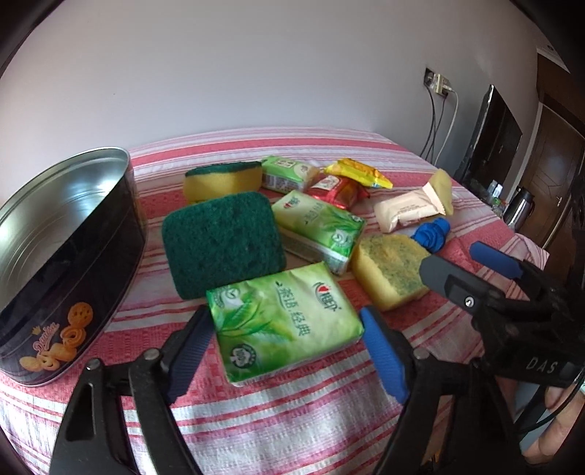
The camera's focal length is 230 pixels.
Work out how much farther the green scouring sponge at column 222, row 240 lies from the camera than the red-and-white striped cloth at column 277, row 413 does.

about 0.028 m

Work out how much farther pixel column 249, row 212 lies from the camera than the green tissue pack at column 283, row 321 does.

about 0.023 m

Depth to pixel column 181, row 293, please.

about 0.111 m

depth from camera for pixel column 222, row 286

about 0.112 m

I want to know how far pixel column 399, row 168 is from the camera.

about 0.356 m

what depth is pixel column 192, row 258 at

about 0.112 m

